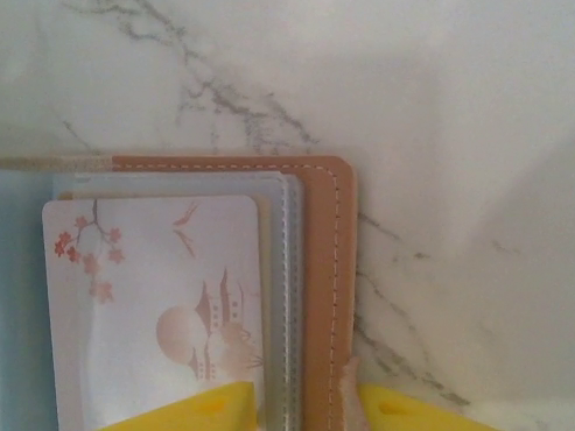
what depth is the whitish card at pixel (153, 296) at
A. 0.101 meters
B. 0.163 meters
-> A
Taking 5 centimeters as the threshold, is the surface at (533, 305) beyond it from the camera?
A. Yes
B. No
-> A
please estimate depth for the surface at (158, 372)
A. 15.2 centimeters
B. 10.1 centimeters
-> B
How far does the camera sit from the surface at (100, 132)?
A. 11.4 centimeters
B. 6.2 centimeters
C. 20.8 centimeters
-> A
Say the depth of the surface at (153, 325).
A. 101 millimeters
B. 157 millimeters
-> A
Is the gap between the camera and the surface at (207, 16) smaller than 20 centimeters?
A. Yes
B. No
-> A
